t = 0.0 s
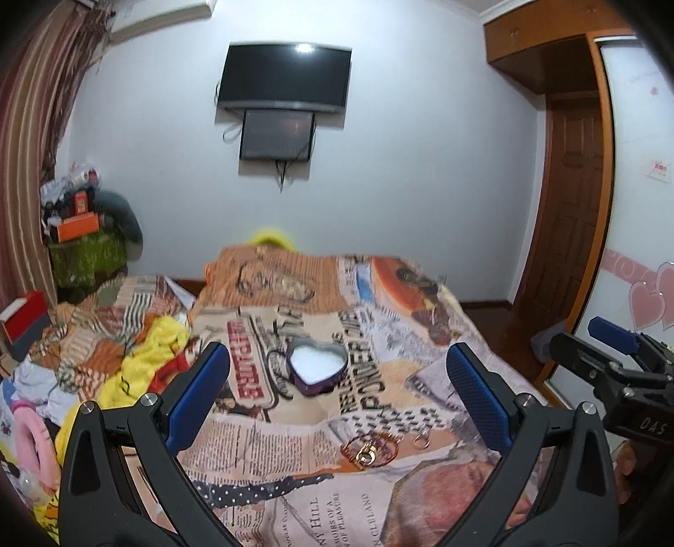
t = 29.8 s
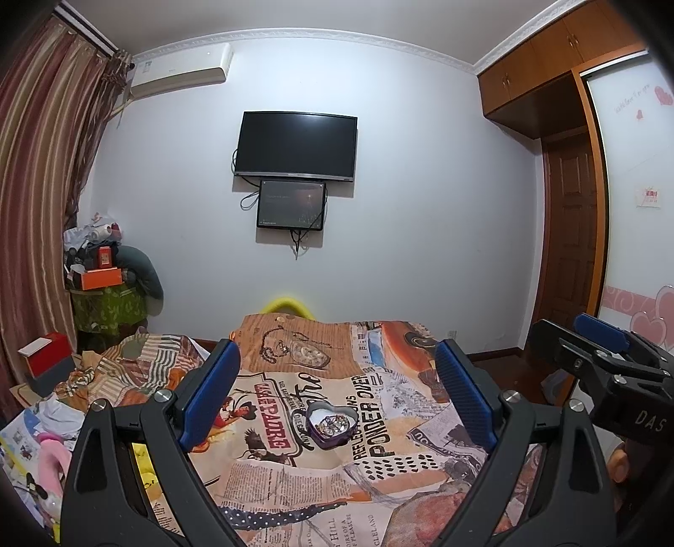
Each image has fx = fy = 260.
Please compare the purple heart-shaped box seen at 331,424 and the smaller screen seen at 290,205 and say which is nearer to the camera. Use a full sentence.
Between the purple heart-shaped box seen at 331,424 and the smaller screen seen at 290,205, the one closer to the camera is the purple heart-shaped box.

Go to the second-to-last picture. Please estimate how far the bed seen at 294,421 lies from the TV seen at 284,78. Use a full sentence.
The direct distance between the bed seen at 294,421 and the TV seen at 284,78 works out to 1552 millimetres.

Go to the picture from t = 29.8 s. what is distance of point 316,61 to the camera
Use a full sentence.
Looking through the camera, point 316,61 is about 1419 millimetres away.

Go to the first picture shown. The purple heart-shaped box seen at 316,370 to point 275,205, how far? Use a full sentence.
The real-world distance between the purple heart-shaped box seen at 316,370 and point 275,205 is approximately 1256 millimetres.

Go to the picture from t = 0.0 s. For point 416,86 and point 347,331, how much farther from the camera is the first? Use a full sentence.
The depth of point 416,86 minus the depth of point 347,331 comes out to 797 millimetres.

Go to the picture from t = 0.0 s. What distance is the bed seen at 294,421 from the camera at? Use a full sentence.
The distance from the camera to the bed seen at 294,421 is 309 millimetres.

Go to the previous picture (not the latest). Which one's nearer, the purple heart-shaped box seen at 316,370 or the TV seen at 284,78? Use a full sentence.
Between the purple heart-shaped box seen at 316,370 and the TV seen at 284,78, the one more in the foreground is the purple heart-shaped box.

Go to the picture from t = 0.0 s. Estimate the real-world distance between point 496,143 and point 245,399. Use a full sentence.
The actual distance between point 496,143 and point 245,399 is close to 2150 millimetres.

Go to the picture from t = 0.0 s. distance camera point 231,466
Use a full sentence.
The camera sees point 231,466 at a depth of 215 millimetres.

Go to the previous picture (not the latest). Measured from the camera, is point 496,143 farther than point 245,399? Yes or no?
Yes.

